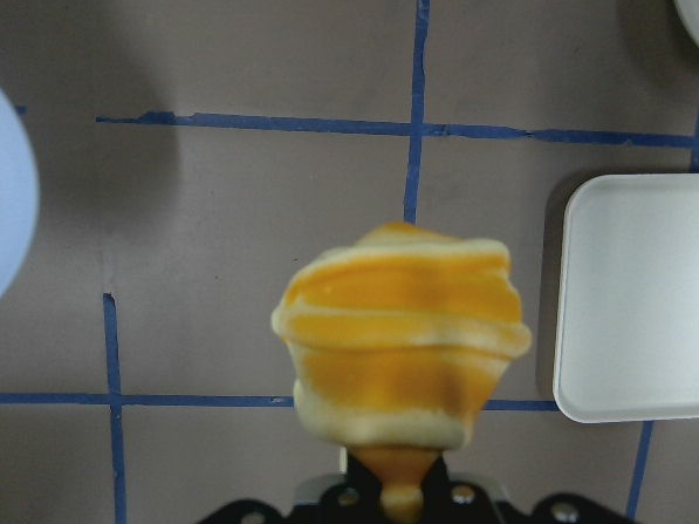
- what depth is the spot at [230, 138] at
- 42 cm
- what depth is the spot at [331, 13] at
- 40 cm
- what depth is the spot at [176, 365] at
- 46 cm
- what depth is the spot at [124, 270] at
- 44 cm
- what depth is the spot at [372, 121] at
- 42 cm
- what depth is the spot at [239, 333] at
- 46 cm
